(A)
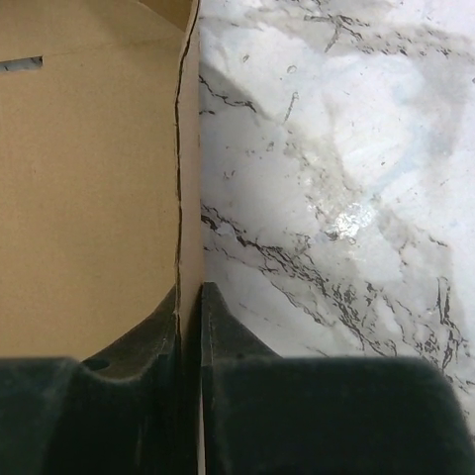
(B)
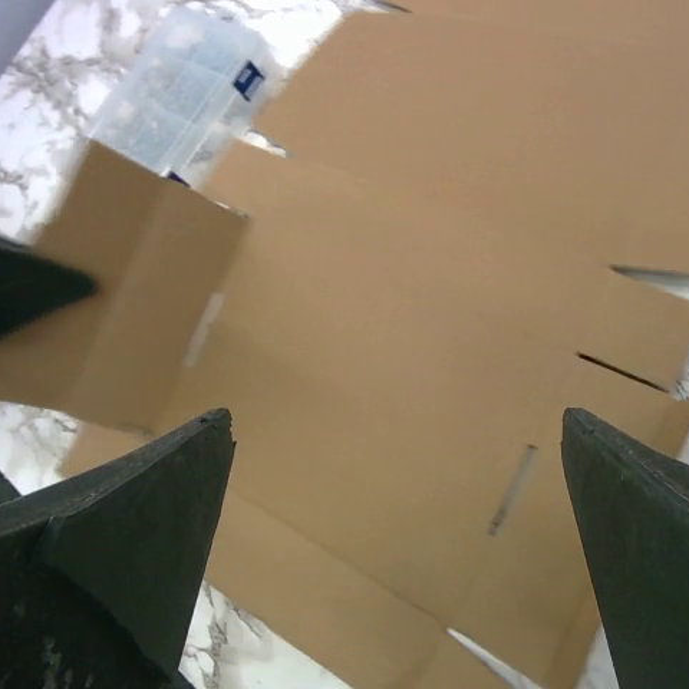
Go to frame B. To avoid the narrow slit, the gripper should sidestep left.
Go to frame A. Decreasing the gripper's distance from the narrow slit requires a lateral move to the left.
